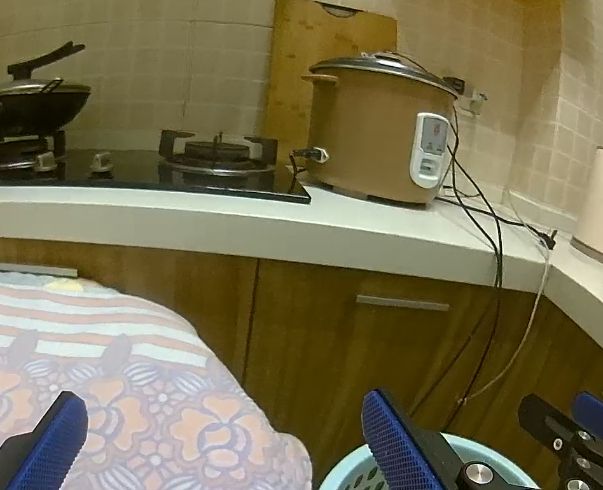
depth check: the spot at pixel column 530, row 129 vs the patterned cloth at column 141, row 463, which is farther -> spot at pixel column 530, row 129
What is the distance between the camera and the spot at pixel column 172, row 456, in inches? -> 9.3
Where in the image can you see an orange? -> Not in the image.
